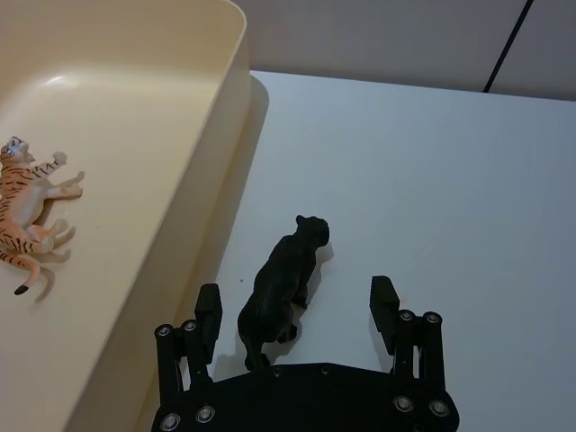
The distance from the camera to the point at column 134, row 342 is 0.164 m.
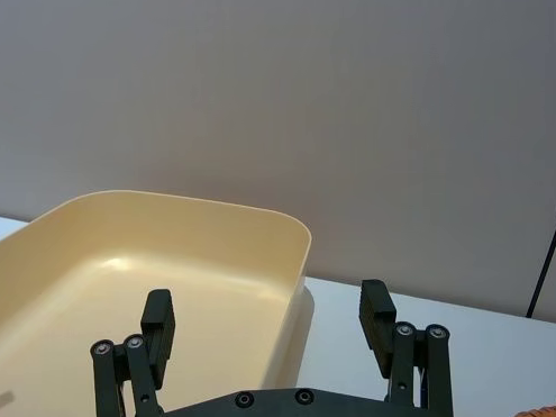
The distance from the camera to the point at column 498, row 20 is 0.329 m.
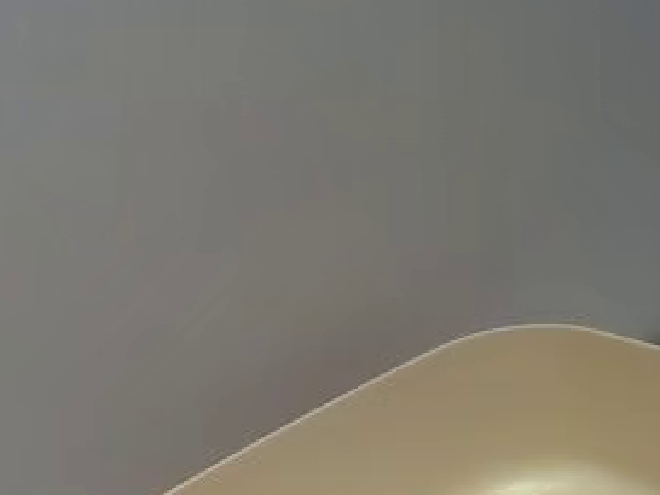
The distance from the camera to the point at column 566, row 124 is 0.488 m.
